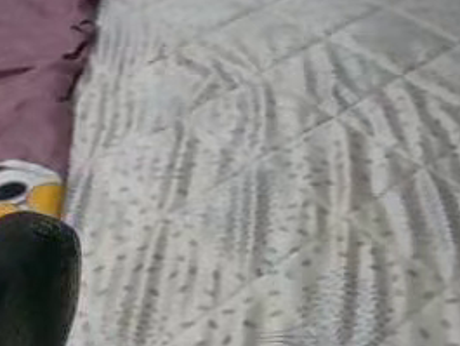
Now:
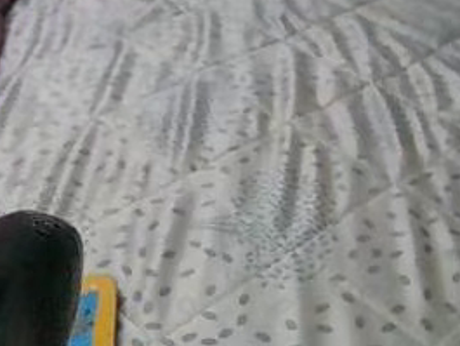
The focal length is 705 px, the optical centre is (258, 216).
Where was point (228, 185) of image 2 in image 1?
[292, 292]
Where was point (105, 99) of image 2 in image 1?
[171, 195]
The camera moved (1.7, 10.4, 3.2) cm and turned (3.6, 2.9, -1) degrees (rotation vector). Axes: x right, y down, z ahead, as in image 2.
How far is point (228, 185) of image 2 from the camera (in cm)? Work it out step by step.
Same point in image 1: (292, 292)
Lens distortion: small
Without the rotation = (292, 292) rotated by (-3.6, -2.9, 1) degrees = (255, 337)
Shift in y = 337 − 185 = 152 px
Pixels from centre = 337 − 216 = 121 px
Depth = (focal length × move down − pixels from centre × move ahead) ÷ shift = (705 × 10.4 − 121 × 3.2) ÷ 152 = (7332 − 387.2) ÷ 152 = 6944.8 ÷ 152 = 45.7 cm
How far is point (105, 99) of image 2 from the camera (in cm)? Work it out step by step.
Same point in image 1: (171, 195)
Lens distortion: small
Without the rotation = (171, 195) rotated by (-3.6, -2.9, 1) degrees = (134, 237)
Shift in y = 237 − 99 = 138 px
Pixels from centre = 237 − 216 = 21 px
Depth = (focal length × move down − pixels from centre × move ahead) ÷ shift = (705 × 10.4 − 21 × 3.2) ÷ 138 = (7332 − 67.2) ÷ 138 = 7264.8 ÷ 138 = 52.6 cm
